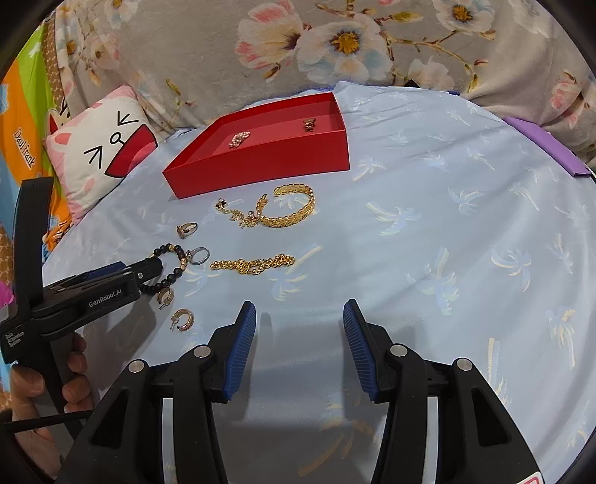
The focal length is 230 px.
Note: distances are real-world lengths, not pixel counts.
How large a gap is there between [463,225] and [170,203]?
0.35m

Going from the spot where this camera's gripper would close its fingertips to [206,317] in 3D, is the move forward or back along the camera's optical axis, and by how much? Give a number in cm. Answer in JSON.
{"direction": "forward", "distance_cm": 2.3}

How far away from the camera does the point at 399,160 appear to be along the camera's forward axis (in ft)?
0.80

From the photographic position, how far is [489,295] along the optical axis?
4.48 inches

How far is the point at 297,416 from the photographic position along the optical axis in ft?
0.32

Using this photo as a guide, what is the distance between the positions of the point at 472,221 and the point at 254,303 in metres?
0.19

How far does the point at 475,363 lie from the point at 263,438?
12.5 cm

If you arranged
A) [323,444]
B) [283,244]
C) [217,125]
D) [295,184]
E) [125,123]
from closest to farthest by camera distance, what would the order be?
[323,444] < [283,244] < [295,184] < [217,125] < [125,123]

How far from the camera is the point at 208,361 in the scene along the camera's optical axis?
7.1 cm

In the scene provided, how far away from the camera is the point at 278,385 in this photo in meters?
0.11

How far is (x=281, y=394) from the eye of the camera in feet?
0.36

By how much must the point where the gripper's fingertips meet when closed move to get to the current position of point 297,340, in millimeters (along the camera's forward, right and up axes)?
(0, -3, -17)

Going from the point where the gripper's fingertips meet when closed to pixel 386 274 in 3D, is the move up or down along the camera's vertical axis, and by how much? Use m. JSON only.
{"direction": "up", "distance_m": 0.021}

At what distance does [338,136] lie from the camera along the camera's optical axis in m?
0.22

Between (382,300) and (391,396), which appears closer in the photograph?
(391,396)

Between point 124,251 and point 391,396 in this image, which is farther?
point 124,251

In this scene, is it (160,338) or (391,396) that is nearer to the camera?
(391,396)

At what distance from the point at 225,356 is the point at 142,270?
136 millimetres

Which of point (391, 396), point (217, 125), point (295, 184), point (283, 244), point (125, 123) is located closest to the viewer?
point (391, 396)

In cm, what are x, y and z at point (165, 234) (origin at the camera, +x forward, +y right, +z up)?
(23.9, -15.9, 1.9)

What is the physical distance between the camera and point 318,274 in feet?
0.53

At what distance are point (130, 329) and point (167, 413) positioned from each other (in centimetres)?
9.0

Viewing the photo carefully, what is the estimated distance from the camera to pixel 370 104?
36.8 centimetres

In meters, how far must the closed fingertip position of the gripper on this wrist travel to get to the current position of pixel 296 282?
0.03

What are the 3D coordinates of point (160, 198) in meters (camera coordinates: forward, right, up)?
(0.316, -0.223, 0.084)

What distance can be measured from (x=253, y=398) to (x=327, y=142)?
0.772ft

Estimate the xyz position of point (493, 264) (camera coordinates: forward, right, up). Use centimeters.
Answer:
(12.7, 14.4, -1.0)
